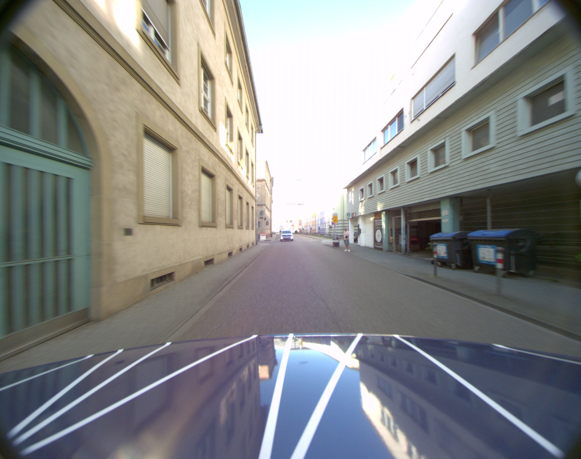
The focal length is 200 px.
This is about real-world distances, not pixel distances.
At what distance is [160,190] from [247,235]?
36.1 feet

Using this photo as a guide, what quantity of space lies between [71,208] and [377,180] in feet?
52.2

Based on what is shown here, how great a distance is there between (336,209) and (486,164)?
3326cm

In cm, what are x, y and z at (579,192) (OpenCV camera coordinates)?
(643, -87, 455)

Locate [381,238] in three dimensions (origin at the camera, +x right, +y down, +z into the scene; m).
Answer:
(6.88, 0.51, 15.59)

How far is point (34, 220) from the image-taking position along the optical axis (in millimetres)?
3406

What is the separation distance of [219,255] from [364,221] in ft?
48.4

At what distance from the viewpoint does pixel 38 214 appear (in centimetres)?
289

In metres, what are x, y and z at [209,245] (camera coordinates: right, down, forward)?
(-3.31, 0.55, 8.19)

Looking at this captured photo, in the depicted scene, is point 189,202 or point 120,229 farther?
point 189,202

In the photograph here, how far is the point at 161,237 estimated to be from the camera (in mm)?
5266

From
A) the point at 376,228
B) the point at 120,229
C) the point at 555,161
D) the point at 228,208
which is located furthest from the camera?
the point at 376,228

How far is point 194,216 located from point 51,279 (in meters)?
4.02

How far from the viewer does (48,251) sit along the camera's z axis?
3.50 metres

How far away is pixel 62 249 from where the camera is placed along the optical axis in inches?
126

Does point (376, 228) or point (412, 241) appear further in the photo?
point (376, 228)

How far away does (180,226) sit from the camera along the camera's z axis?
20.1 feet

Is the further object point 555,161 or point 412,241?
point 412,241

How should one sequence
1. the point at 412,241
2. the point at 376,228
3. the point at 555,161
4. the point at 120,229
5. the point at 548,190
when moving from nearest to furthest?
the point at 120,229
the point at 555,161
the point at 548,190
the point at 412,241
the point at 376,228

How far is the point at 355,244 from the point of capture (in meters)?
22.2

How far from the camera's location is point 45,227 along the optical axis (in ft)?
9.98

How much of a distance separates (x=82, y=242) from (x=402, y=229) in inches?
555

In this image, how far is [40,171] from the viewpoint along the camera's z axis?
2920 mm
